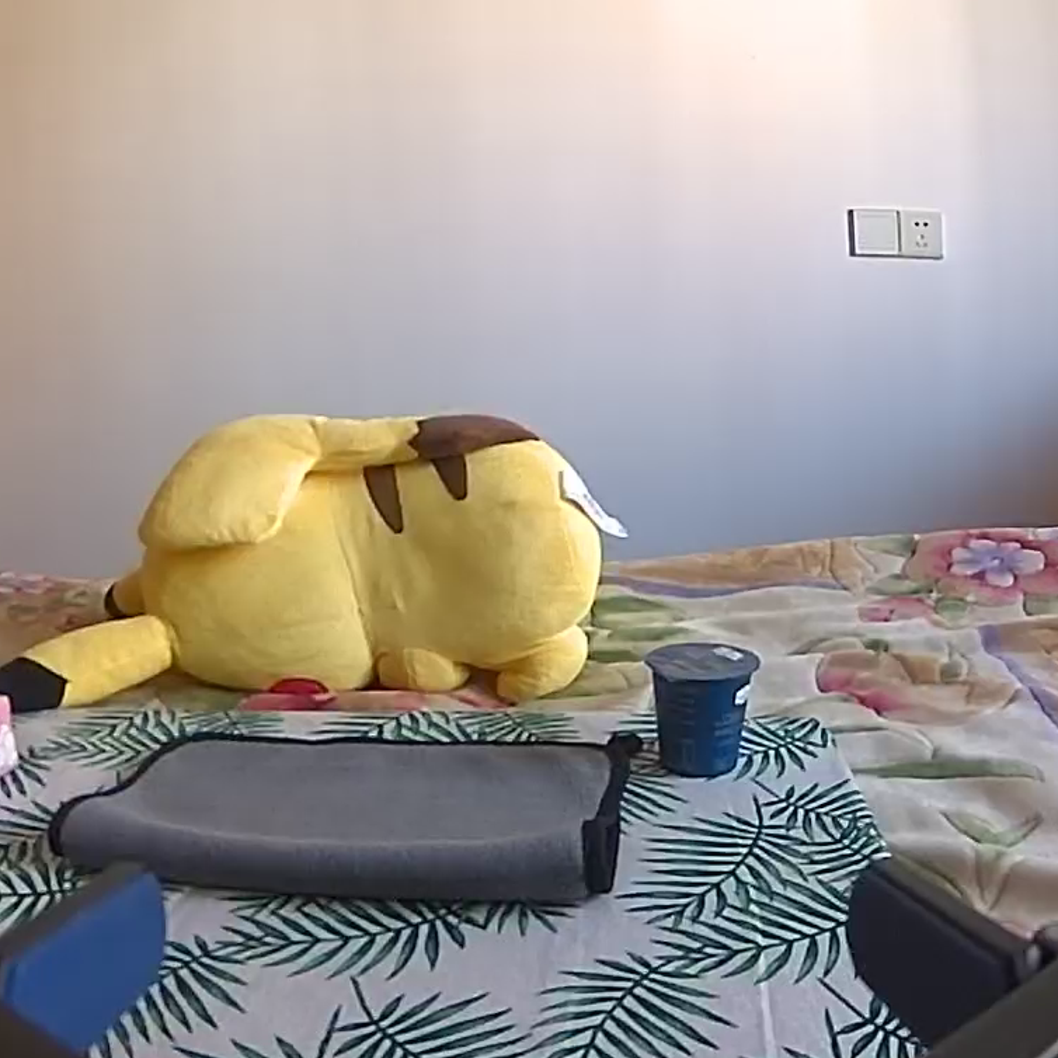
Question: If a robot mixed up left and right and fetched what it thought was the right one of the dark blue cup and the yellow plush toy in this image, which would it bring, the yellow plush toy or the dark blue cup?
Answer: The yellow plush toy

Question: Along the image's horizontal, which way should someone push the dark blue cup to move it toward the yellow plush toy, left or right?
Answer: Left

